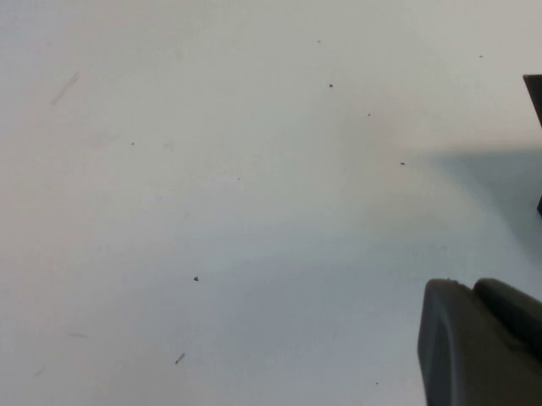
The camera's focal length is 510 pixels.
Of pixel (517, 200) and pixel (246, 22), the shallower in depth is pixel (517, 200).
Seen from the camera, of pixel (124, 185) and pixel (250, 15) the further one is pixel (250, 15).
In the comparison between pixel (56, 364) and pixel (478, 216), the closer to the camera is pixel (56, 364).
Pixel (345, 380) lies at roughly 233 mm from the camera.
